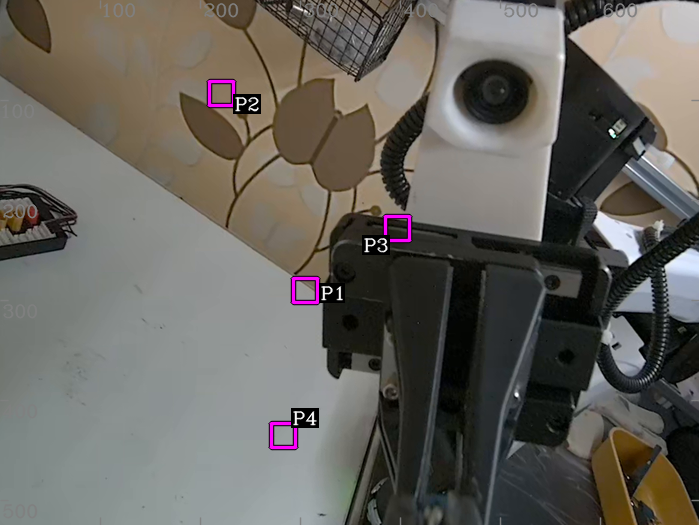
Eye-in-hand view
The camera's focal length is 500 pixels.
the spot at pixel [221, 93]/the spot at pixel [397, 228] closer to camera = the spot at pixel [397, 228]
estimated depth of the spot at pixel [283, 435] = 0.575 m
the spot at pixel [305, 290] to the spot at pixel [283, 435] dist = 0.229 m
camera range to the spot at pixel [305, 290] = 0.757 m
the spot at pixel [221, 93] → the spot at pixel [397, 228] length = 0.642 m
